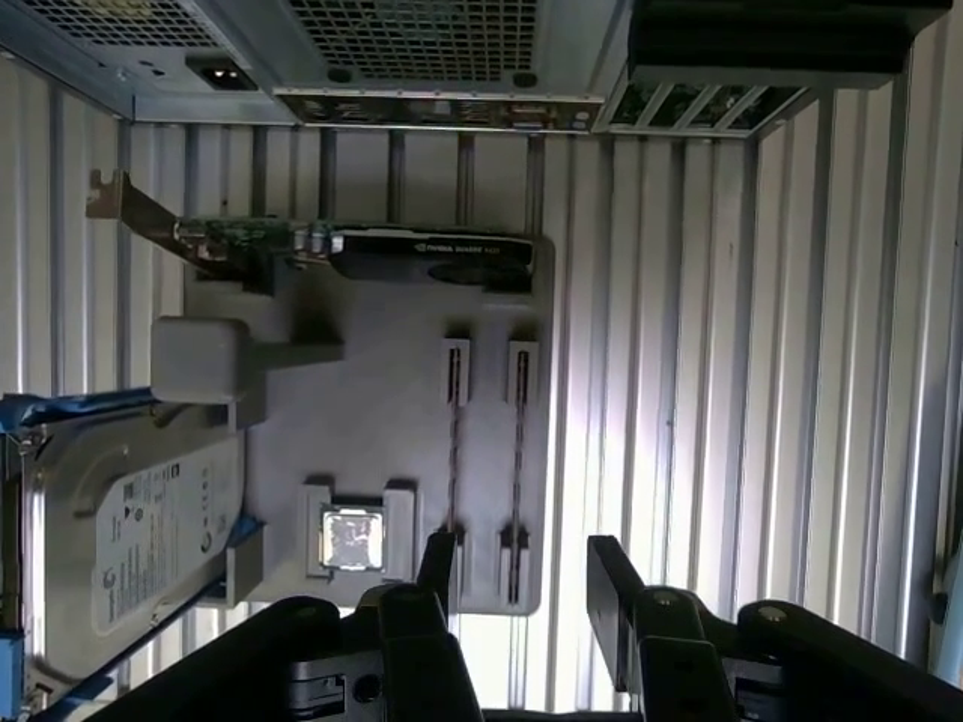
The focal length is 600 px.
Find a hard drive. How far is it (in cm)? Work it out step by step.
Pixel: (122, 500)
Edges: (123, 411), (123, 655)
Apparent size = 655 − 411 = 244 px
Physical size ≈ 9.8 cm
Depth = focal length × physical size ÷ apparent size = 600 × 9.8 ÷ 244 = 24.1 cm
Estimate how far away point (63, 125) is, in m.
0.336
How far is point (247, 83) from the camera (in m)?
0.301
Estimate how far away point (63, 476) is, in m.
0.203
